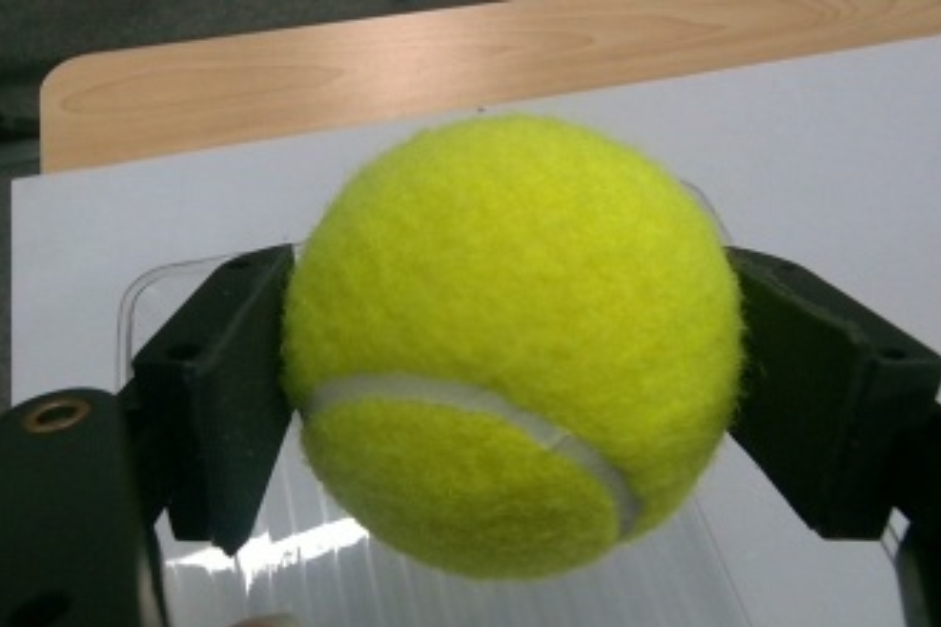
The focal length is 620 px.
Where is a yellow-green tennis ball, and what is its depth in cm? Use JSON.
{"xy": [510, 347], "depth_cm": 5.9}
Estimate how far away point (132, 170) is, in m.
0.26
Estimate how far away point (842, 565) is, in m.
0.20
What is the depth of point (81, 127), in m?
0.30
